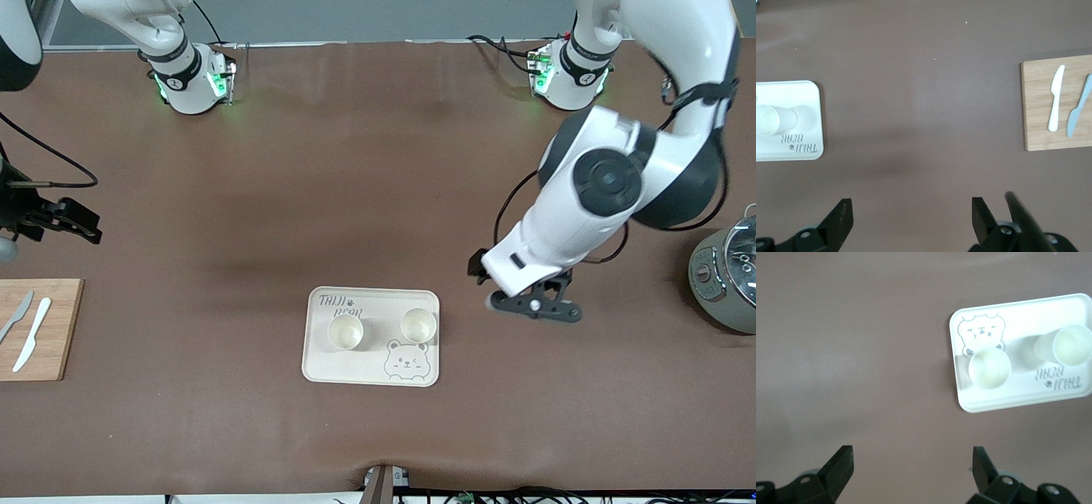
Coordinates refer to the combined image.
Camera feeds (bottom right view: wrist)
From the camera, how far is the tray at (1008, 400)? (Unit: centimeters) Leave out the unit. 45.1
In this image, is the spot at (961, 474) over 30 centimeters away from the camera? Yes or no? Yes.
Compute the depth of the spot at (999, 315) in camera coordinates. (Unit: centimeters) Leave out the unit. 42.9
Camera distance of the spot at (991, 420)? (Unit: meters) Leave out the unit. 0.459
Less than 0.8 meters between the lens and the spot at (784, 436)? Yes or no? Yes.
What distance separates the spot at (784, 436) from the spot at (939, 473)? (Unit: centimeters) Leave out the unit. 36.3
